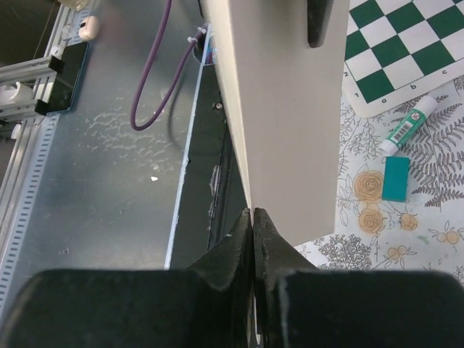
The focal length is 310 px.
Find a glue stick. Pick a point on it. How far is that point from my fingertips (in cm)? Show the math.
Where the fingertips would meet: at (254, 216), depth ≈ 14.9 cm
Glue stick: at (414, 119), depth ≈ 35.7 cm
Forward = object depth - fingertip depth = 35.7 - 14.9 = 20.8 cm
Right of the fingertips ≈ 18.2 cm
Down from the fingertips ≈ -8.4 cm
Total distance = √(forward² + right² + down²) = √(20.8² + 18.2² + (-8.4)²) = 28.9 cm
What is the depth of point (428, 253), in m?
0.33
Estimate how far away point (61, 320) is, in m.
0.03
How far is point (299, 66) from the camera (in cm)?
15.7
